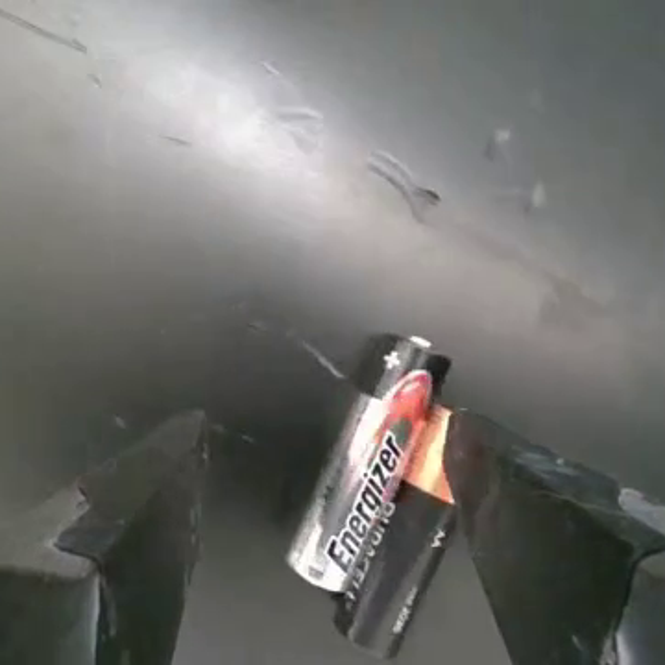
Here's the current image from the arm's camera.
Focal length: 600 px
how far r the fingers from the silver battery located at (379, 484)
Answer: 1.7 cm
